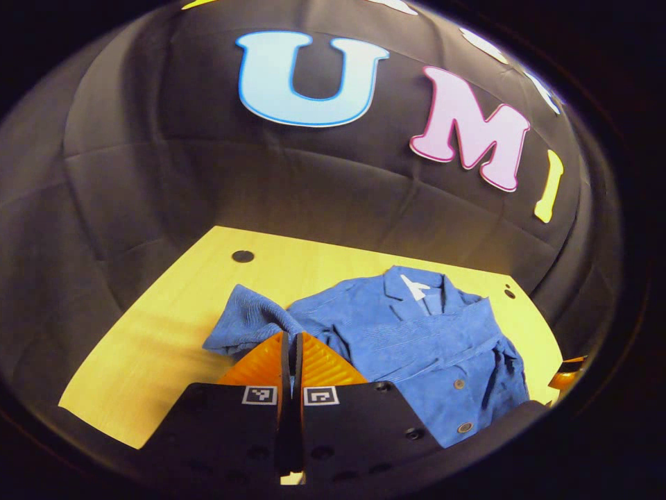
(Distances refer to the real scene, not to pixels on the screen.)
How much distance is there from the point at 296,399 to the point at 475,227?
27.39 inches

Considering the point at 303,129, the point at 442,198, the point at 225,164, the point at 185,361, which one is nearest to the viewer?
the point at 185,361

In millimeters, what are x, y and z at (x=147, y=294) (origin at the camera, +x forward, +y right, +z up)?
(305, -347, -97)

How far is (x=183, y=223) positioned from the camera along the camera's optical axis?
0.57 metres

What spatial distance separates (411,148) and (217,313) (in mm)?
559

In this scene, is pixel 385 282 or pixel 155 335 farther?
pixel 385 282

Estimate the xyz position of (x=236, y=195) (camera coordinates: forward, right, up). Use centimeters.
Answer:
(53.1, -25.1, 16.7)

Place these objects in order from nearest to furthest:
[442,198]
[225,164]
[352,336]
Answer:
[352,336]
[225,164]
[442,198]

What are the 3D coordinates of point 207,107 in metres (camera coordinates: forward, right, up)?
(0.342, -0.260, 0.375)

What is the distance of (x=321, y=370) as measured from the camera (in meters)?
0.09

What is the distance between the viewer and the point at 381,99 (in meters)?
0.37

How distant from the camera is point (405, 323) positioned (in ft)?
1.21

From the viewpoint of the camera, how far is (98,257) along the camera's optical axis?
1.171 feet

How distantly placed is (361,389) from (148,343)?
1.105 feet

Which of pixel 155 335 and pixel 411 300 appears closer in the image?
pixel 155 335

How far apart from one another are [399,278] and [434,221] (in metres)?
0.22

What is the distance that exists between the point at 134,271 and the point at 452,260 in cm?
103.8

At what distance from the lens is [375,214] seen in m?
0.57

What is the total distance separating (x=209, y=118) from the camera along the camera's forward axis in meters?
0.36

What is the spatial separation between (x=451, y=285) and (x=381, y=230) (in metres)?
0.25

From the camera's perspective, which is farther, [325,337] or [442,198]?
[442,198]

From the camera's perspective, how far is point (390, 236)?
2.011ft

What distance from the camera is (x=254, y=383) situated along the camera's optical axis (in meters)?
0.07
